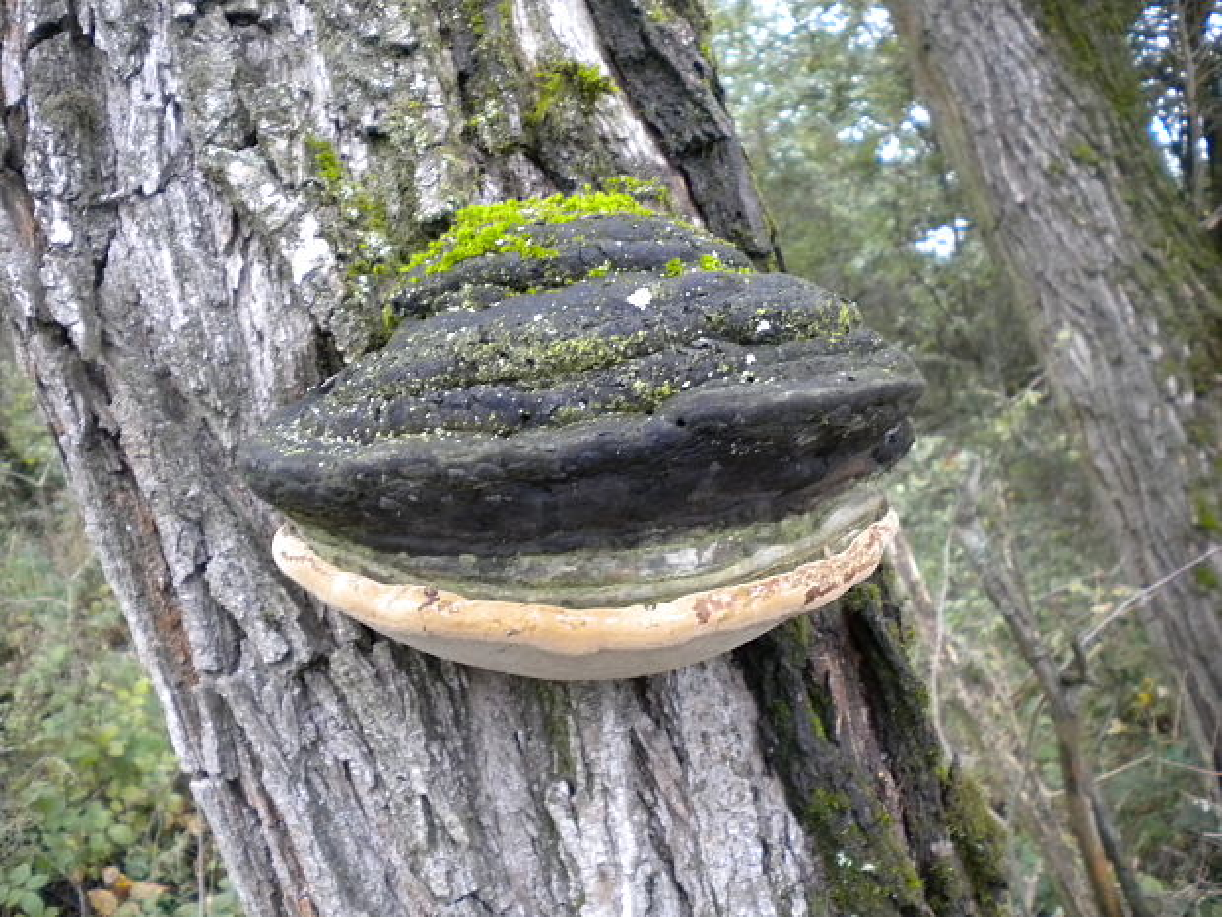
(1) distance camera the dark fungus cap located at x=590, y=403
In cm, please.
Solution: 51.6 cm
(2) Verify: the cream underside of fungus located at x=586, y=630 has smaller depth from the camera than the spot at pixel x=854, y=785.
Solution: yes
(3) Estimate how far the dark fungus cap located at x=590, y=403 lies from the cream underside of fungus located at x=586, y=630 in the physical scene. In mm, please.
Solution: 85 mm
